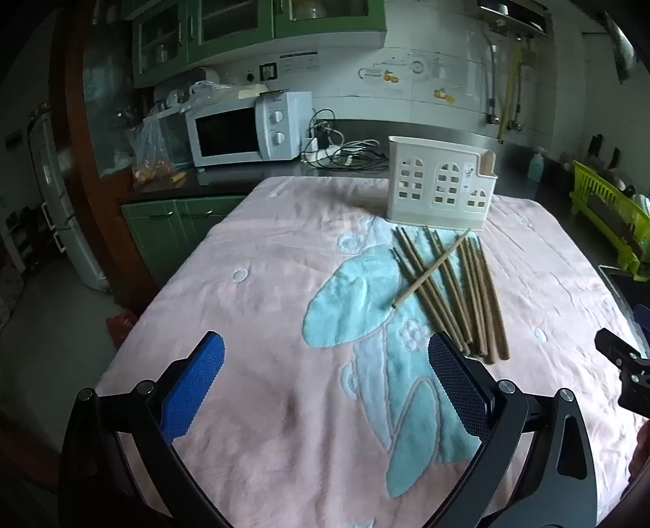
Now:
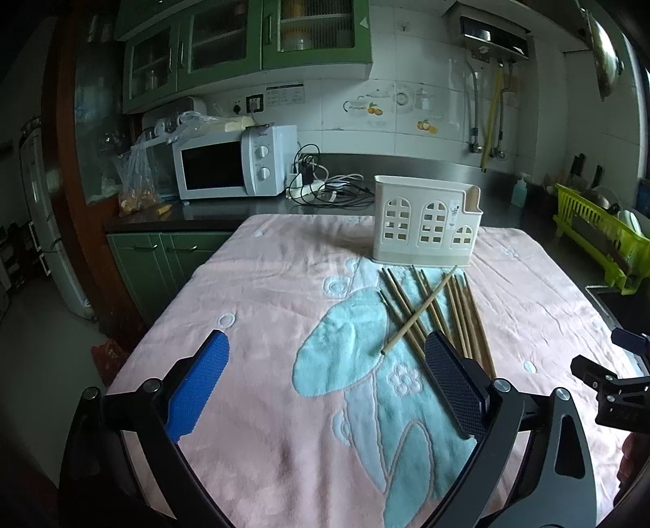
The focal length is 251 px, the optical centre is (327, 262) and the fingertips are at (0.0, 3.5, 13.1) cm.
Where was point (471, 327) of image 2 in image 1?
[483, 289]
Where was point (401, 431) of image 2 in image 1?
[409, 387]
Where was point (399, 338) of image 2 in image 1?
[410, 293]
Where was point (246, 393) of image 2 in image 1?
[256, 345]
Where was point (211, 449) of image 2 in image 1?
[220, 400]
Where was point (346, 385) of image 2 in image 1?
[356, 338]
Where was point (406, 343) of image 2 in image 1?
[418, 299]
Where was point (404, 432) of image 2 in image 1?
[412, 389]
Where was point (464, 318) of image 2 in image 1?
[476, 279]
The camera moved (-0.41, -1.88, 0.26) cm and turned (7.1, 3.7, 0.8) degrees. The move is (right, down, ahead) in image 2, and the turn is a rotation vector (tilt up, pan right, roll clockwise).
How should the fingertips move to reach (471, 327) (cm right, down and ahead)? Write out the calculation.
Match in image 1: (483, 289)
Lens distortion: too large to triangulate
Estimated depth ≈ 28.3 cm
Right of the camera ≈ 19.1 cm
Down from the camera ≈ 8.6 cm
From the fingertips = (right, down, depth) − fingertips = (19.1, 8.6, 28.3) − (0.0, 3.5, 13.1) = (19.1, 5.1, 15.2) cm
Between the fingers? no
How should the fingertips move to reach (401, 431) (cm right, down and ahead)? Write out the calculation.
Match in image 1: (409, 387)
Lens distortion: too large to triangulate
Estimated depth ≈ 18.5 cm
Right of the camera ≈ 6.8 cm
Down from the camera ≈ 15.5 cm
From the fingertips = (right, down, depth) − fingertips = (6.8, 15.5, 18.5) − (0.0, 3.5, 13.1) = (6.8, 12.0, 5.4) cm
Between the fingers? no
